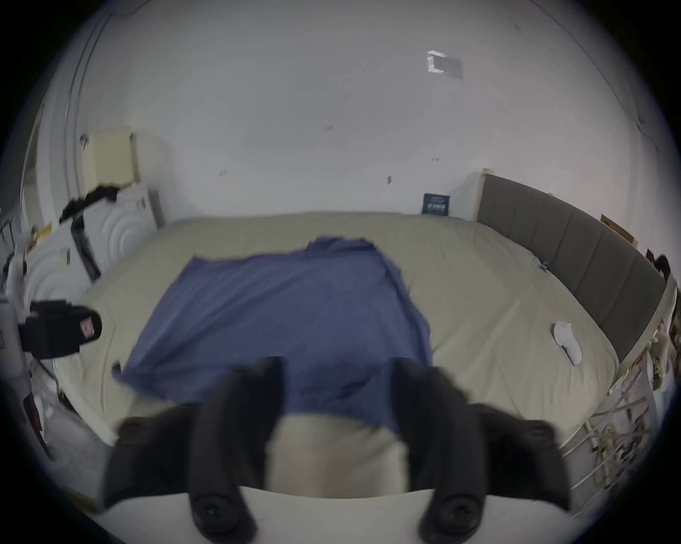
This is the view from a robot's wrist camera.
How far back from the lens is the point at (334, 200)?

43.0 inches

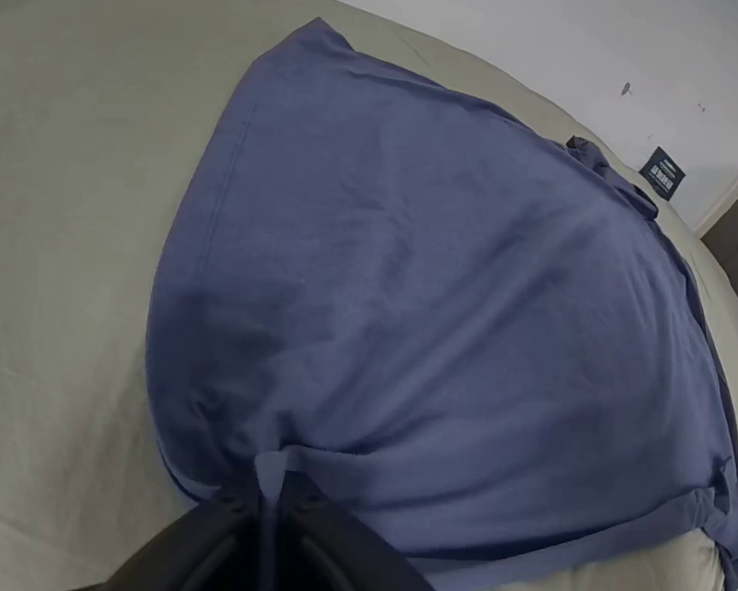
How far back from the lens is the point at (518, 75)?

35.0 inches

